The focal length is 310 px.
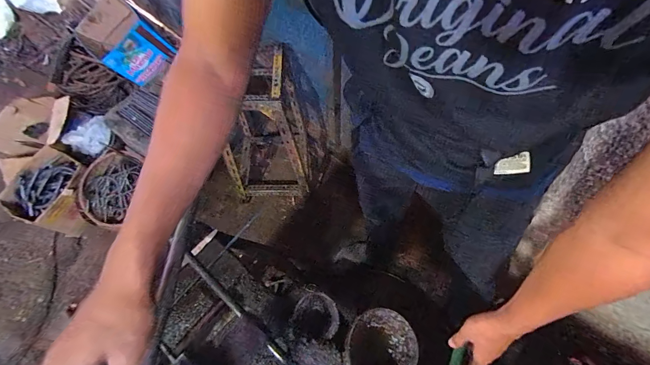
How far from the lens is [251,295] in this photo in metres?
0.61

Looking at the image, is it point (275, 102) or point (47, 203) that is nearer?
point (275, 102)

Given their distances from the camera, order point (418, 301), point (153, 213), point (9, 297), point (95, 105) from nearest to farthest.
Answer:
point (153, 213), point (418, 301), point (9, 297), point (95, 105)

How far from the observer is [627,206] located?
272mm

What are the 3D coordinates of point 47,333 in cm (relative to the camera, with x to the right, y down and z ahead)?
(-117.4, 63.9, 130.6)

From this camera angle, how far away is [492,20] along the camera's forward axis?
211mm

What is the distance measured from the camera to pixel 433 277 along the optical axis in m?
1.22

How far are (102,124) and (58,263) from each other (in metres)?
0.63

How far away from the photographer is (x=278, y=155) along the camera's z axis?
1549mm

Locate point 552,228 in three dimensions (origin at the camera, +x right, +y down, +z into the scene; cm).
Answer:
(65.3, 13.3, 91.8)

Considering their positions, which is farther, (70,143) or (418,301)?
(70,143)

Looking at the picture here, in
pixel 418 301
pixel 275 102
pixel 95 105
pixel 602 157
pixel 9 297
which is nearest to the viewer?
pixel 602 157

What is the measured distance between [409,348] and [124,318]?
448mm

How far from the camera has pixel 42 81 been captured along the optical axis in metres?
1.89

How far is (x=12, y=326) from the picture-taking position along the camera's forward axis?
125.4 cm

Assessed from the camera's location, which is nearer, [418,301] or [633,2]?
[633,2]

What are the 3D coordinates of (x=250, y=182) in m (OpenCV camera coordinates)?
(-0.346, 0.002, 1.450)

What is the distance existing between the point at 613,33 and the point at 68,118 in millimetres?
1866

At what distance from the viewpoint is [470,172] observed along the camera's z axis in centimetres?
45.1

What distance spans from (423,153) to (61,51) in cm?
213.8

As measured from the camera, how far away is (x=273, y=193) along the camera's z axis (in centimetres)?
134.9

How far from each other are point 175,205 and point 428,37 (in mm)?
270

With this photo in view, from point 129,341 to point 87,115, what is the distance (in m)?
1.67
